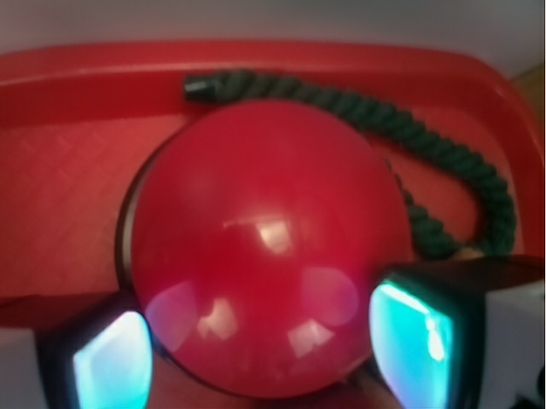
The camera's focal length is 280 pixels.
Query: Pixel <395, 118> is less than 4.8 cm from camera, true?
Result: no
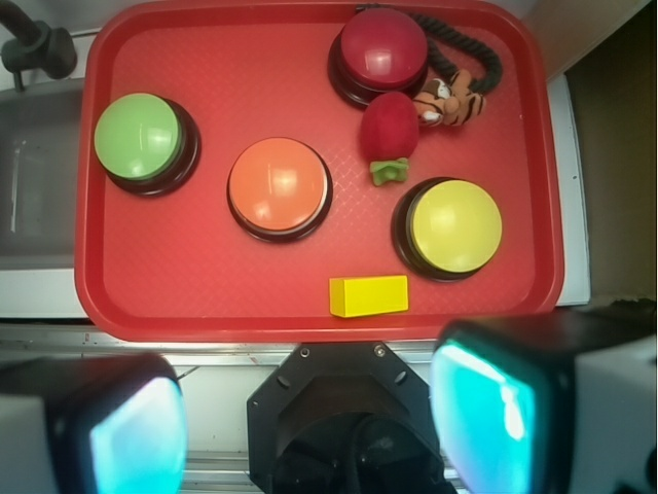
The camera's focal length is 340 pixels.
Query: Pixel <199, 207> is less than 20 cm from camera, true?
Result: no
